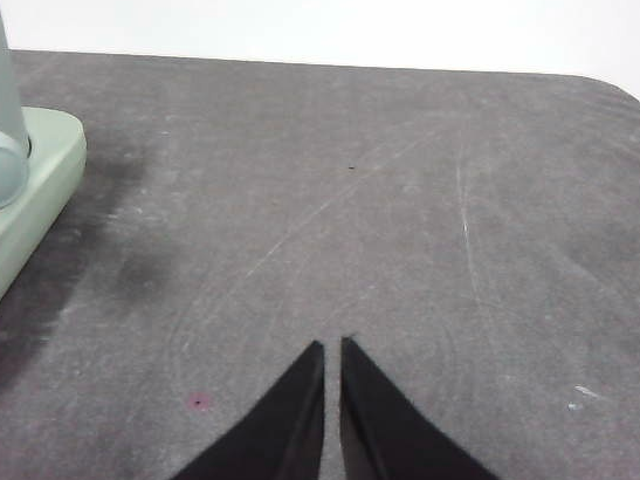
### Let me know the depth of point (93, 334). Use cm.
Roughly 27.8 centimetres.

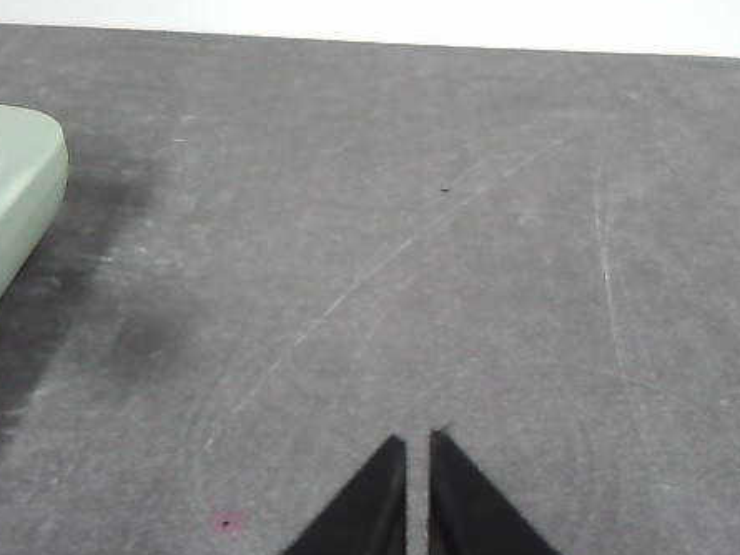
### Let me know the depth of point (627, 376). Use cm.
Roughly 31.6 centimetres.

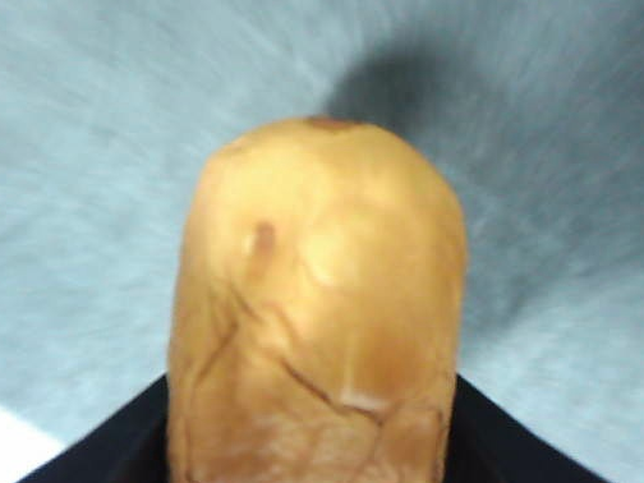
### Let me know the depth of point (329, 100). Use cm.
Roughly 14.1 centimetres.

